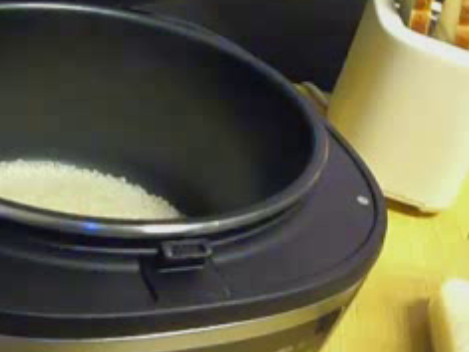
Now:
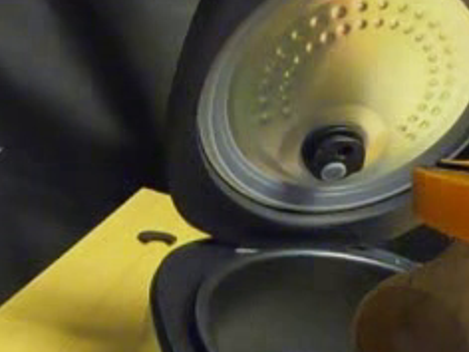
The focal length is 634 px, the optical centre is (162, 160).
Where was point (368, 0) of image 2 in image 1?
out of view
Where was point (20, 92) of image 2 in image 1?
out of view
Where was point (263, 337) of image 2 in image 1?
[3, 121]
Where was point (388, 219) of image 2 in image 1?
out of view
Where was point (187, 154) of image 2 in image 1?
out of view
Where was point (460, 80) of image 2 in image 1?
out of view
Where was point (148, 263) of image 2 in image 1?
out of view
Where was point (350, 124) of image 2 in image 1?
out of view
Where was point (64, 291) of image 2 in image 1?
out of view
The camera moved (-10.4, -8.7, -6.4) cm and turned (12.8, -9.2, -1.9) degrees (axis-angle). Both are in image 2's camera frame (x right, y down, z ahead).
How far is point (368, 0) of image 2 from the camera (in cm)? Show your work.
In image 1: out of view, so can't triangulate
Estimated depth ≈ 33.1 cm
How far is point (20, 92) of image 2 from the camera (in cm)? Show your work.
In image 1: out of view, so can't triangulate
Estimated depth ≈ 89.0 cm
